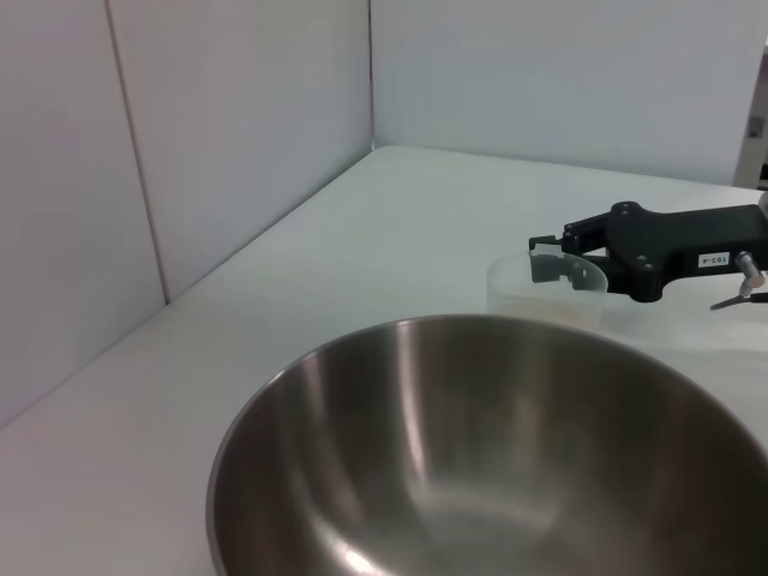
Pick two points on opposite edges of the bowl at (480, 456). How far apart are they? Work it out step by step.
Actual span ≈ 20.1 cm
Edge pixels: (222, 445), (759, 445)
Apparent span = 759 − 222 = 537 px
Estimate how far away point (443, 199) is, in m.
0.726
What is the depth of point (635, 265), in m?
0.452
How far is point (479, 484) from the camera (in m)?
0.380
